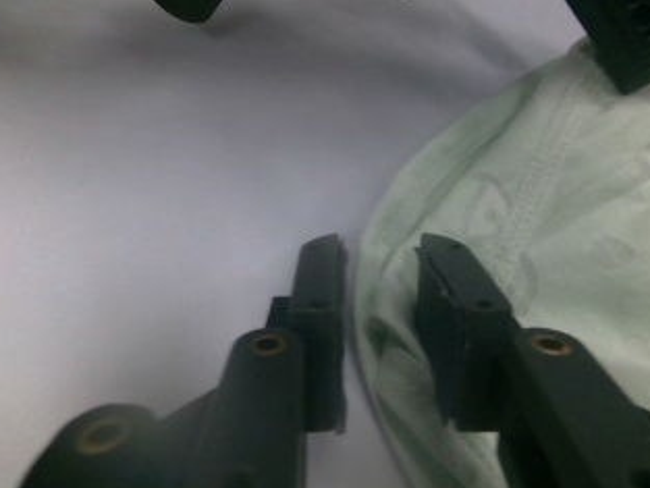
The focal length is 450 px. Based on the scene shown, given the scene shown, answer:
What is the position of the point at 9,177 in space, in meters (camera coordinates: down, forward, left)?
(-0.019, 0.131, 0.090)

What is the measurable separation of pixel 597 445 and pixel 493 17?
0.156m

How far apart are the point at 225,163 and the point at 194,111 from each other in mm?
23

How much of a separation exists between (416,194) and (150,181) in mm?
75

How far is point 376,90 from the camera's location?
145mm

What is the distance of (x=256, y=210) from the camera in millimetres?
125

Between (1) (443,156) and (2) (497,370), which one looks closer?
(2) (497,370)

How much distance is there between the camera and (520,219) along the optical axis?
3.63 inches

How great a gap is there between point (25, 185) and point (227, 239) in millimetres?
61

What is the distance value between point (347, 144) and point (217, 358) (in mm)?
71

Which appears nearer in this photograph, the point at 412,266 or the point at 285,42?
the point at 412,266

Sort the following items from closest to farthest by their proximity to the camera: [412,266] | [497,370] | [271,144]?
[497,370] < [412,266] < [271,144]

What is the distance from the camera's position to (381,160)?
0.132 meters

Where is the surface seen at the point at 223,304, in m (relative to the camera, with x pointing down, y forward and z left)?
(0.015, 0.113, 0.025)

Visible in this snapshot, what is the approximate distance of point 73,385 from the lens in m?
0.105

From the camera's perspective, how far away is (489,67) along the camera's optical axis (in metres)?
0.149

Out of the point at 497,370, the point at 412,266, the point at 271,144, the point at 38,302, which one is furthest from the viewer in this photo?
the point at 271,144

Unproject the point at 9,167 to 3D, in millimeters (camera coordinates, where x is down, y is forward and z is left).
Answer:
(-22, 132, 91)

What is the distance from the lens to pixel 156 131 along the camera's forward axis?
0.138 metres

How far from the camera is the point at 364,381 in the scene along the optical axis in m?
0.088

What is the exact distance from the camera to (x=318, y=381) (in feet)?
0.232

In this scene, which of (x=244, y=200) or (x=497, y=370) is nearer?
(x=497, y=370)

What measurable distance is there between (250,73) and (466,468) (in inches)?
5.04
